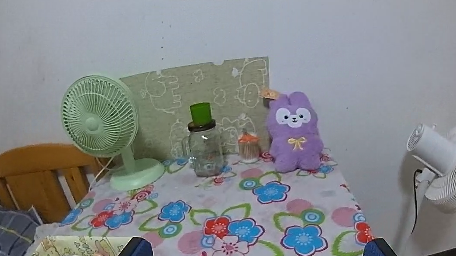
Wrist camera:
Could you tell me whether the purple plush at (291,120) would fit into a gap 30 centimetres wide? yes
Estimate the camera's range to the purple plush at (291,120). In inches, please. 26.4
